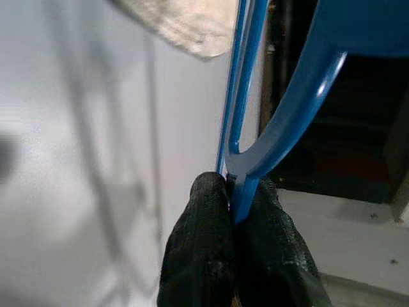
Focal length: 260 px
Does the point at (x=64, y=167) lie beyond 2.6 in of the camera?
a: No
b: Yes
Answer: b: Yes
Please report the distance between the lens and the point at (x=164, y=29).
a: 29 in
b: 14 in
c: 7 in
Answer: c: 7 in
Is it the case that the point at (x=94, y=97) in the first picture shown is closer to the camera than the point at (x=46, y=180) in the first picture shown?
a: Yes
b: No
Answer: b: No
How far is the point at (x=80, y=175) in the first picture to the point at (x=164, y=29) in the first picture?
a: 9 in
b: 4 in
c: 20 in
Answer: b: 4 in
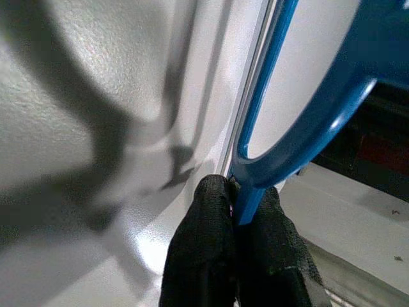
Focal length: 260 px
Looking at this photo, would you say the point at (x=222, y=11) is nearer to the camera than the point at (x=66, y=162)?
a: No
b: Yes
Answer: a: No
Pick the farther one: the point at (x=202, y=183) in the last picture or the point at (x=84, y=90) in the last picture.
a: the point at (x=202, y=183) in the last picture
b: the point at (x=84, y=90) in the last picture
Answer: a: the point at (x=202, y=183) in the last picture
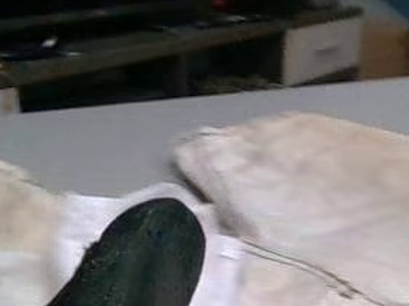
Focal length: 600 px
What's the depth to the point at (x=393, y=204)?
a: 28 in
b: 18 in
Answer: b: 18 in
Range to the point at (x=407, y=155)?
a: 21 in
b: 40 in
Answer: a: 21 in
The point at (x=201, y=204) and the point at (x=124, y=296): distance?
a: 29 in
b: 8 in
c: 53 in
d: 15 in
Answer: d: 15 in
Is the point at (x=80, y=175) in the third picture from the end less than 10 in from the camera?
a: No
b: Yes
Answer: b: Yes
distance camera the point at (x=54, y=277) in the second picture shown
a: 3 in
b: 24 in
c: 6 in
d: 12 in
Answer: a: 3 in
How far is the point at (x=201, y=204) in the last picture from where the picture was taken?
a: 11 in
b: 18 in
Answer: b: 18 in
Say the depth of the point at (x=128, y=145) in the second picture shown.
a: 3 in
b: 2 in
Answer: a: 3 in
